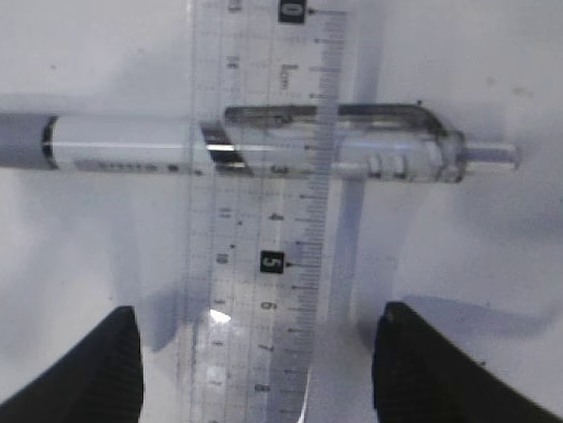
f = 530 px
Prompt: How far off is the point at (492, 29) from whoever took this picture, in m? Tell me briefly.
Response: Depth: 0.110m.

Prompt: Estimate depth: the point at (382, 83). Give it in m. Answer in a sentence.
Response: It's 0.113m away.

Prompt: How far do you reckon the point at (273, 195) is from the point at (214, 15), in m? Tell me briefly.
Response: Around 0.039m, point to point.

